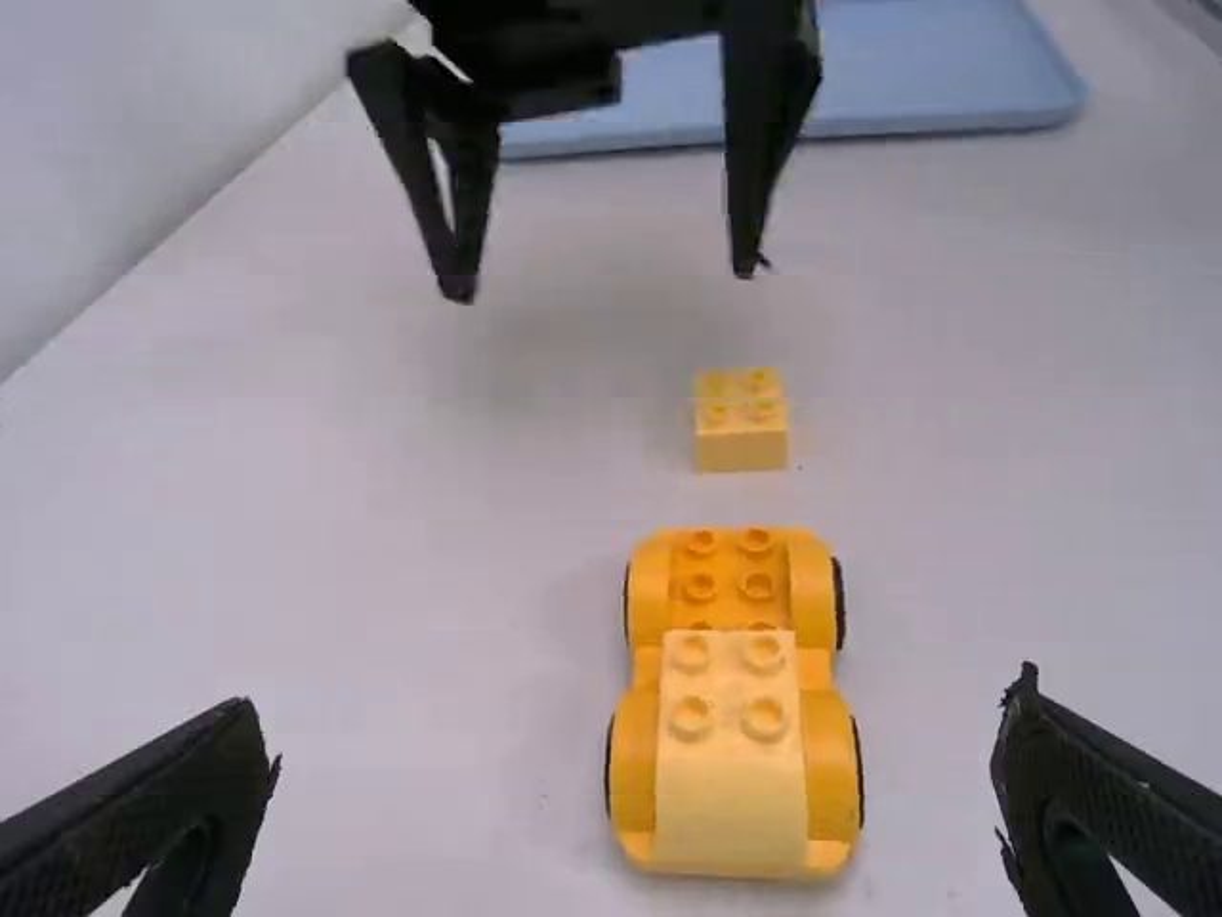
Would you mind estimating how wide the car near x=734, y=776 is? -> approximately 2.2 inches
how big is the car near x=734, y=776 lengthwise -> approximately 3.8 inches
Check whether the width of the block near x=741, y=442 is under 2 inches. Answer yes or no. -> yes
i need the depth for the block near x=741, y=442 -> approximately 10.4 inches
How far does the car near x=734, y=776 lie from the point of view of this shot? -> approximately 6.3 inches
